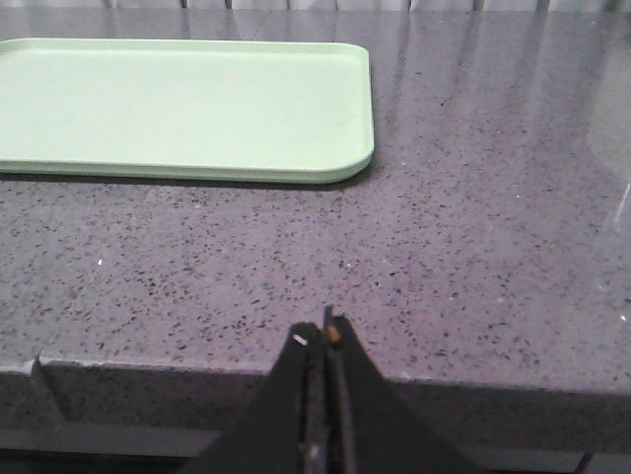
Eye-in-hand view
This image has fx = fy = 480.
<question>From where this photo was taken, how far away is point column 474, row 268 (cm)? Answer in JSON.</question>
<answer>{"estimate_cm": 22}</answer>
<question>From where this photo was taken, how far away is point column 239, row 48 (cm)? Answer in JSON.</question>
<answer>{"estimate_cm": 49}</answer>
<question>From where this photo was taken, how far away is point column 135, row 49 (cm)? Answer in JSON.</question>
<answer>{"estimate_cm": 49}</answer>
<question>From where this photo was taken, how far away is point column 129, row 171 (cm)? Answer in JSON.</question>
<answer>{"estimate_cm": 28}</answer>
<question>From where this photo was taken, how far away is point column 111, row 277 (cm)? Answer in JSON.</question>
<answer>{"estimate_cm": 22}</answer>
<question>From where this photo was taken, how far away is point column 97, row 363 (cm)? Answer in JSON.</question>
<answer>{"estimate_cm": 18}</answer>
